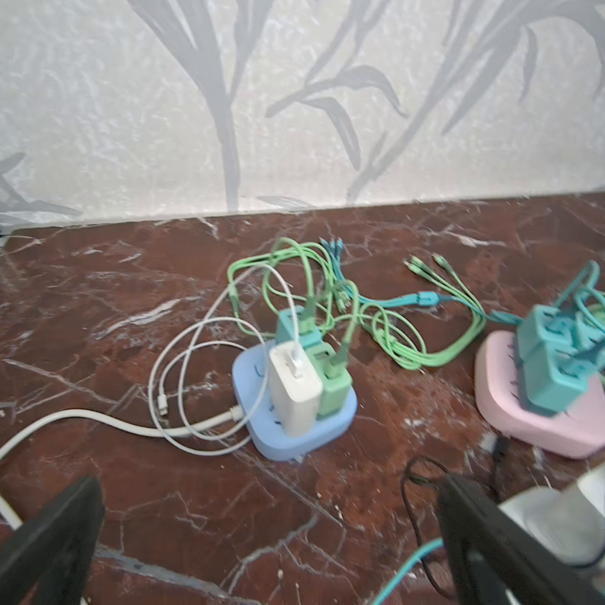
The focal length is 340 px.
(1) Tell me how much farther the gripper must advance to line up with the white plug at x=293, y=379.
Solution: 5.2 inches
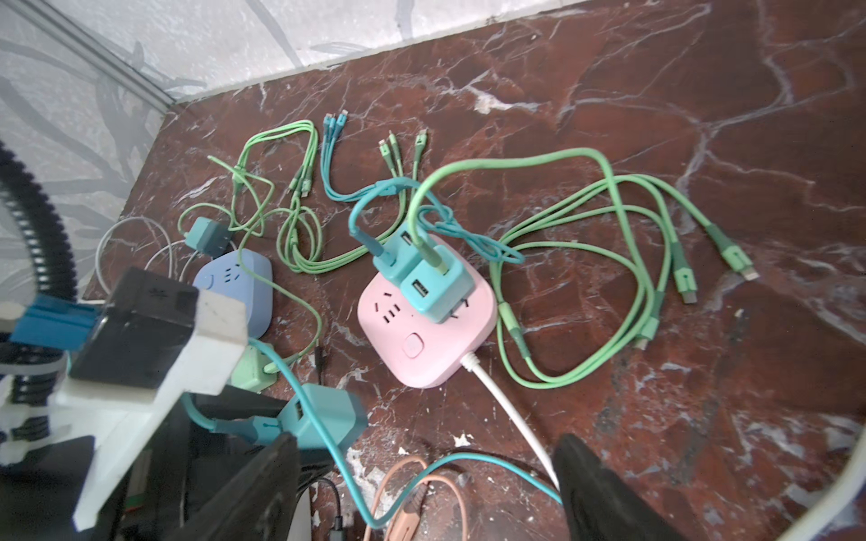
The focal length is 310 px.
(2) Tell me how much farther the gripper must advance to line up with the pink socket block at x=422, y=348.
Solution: 4.7 inches
